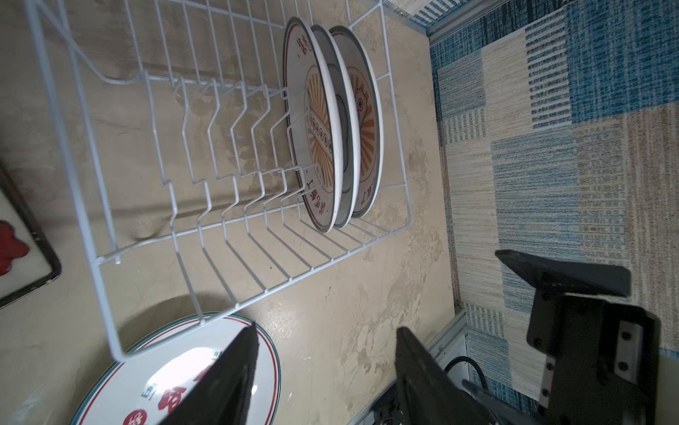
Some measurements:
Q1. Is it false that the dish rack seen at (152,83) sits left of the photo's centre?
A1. no

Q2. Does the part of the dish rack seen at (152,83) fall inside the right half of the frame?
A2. no

